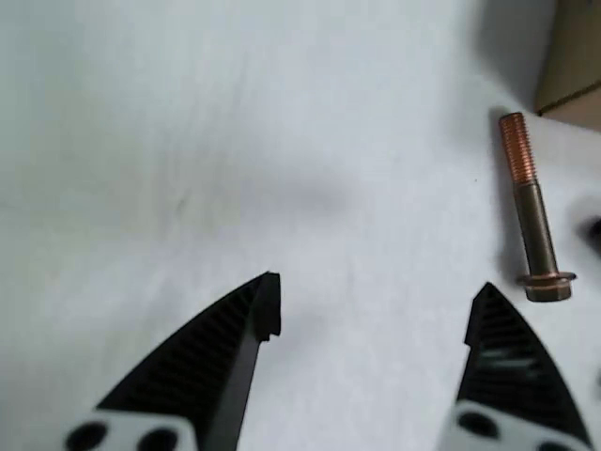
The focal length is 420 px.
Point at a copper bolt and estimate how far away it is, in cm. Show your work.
Location: (531, 212)
Edge pixels: (500, 135), (554, 300)
Size in the image = √((554 - 500)² + (300 - 135)²) = 174 px
True size ≈ 6.7 cm
Distance = focal length · true size / size in the image = 420 · 6.7 / 174 = 16.2 cm
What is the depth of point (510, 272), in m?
0.171
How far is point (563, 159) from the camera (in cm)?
17.1
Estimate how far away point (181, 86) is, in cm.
17.2
